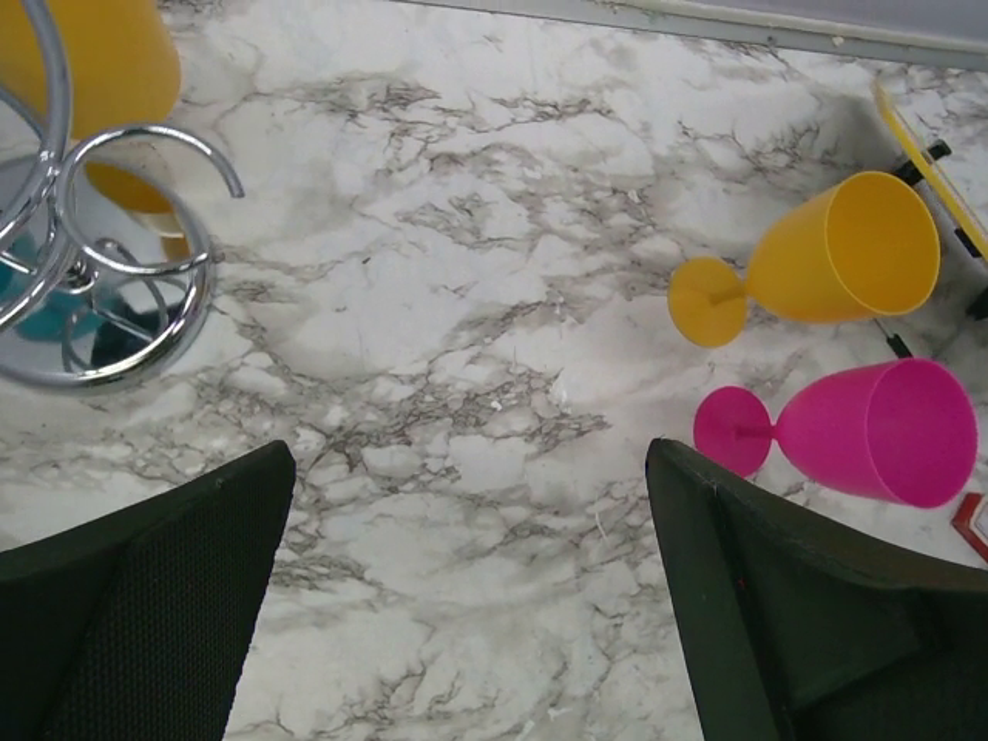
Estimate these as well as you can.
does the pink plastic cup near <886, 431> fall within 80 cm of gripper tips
yes
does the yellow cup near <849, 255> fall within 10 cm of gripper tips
no
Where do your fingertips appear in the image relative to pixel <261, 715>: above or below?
above
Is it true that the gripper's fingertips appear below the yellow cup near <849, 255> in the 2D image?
yes
